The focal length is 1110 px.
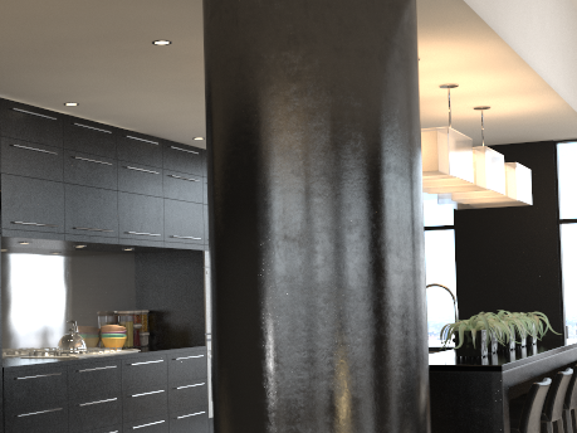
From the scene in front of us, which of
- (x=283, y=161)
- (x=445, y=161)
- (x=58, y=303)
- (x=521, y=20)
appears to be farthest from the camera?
(x=58, y=303)

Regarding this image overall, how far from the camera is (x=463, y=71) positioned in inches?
264

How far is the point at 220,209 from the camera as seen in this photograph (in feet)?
13.7

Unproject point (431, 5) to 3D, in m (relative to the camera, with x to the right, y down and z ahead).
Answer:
(0.65, -0.96, 5.18)

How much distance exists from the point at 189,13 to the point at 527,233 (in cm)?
553

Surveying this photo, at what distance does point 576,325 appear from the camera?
9.80 meters

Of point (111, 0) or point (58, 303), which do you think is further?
point (58, 303)

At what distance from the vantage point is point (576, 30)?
8608mm

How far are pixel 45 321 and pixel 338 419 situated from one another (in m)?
4.81

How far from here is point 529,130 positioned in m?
9.25

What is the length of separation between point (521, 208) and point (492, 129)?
44.5 inches

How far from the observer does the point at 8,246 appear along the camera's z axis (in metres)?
7.96

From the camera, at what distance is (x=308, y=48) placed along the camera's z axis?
4152mm

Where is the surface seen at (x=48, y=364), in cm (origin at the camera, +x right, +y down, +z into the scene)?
(-159, 98, 722)

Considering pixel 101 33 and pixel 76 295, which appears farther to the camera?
pixel 76 295

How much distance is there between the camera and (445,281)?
10.3 metres

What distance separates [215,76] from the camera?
4.23m

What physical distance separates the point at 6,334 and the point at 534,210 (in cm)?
471

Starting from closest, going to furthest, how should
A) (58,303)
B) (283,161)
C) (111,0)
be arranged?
(283,161) → (111,0) → (58,303)

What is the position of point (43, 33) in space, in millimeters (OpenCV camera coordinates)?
(-1198, -894, 5370)

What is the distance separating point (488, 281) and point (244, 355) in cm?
623

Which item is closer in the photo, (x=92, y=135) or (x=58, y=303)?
(x=92, y=135)

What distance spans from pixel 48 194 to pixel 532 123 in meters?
3.88
